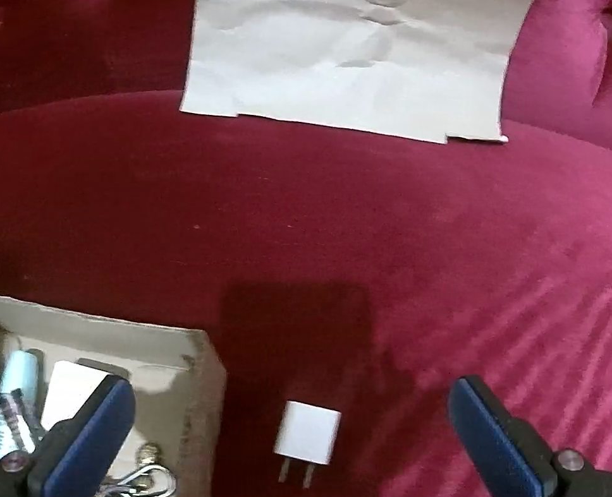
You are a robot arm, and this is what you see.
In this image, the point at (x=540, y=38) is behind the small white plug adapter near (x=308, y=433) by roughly 11.6 cm.
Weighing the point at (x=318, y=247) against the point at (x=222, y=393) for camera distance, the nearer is the point at (x=222, y=393).
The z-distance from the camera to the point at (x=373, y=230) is 26.9 cm.
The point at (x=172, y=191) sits 28.6 cm from the camera.
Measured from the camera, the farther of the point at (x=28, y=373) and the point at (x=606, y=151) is the point at (x=606, y=151).
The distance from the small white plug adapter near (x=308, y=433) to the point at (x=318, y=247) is 12.4 cm.
